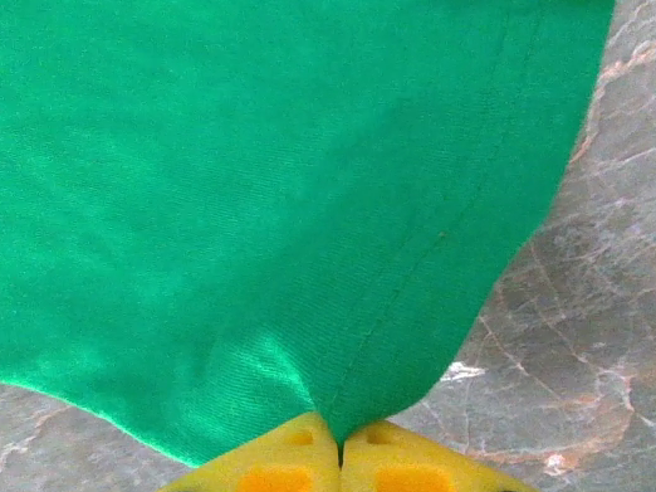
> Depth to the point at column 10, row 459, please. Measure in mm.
The camera is 191 mm from the point at column 10, row 459.
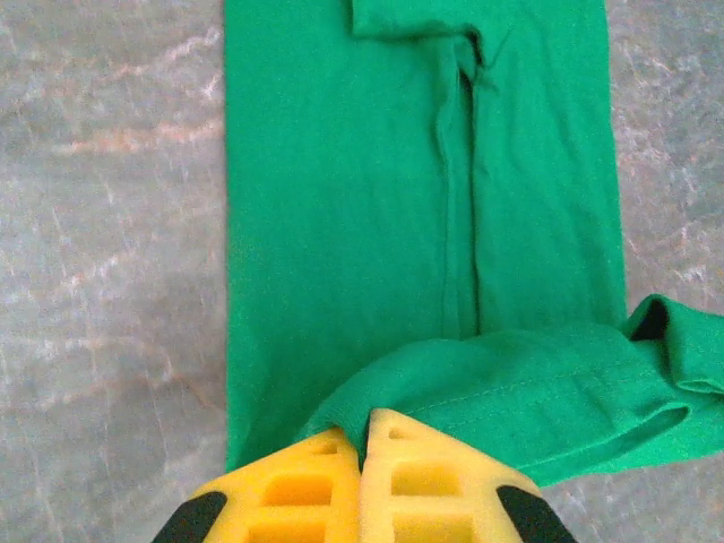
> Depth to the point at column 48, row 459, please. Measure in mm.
The camera is 172 mm from the point at column 48, row 459.
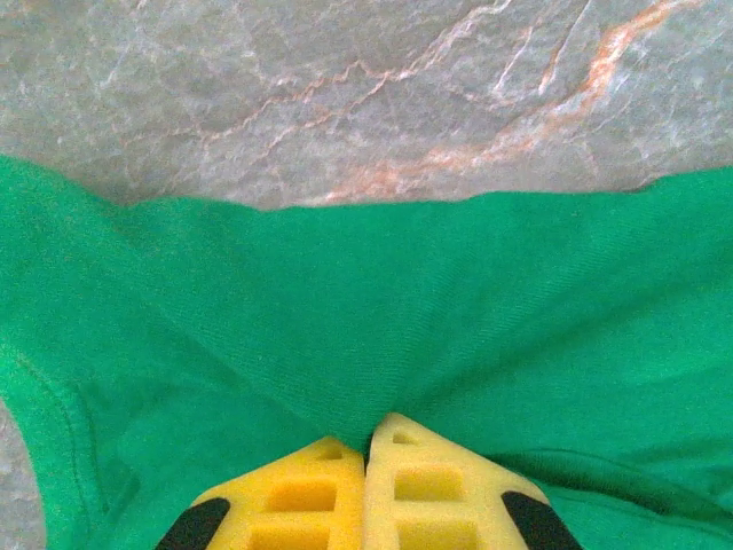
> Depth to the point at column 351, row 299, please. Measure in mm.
The camera is 127 mm from the point at column 351, row 299.
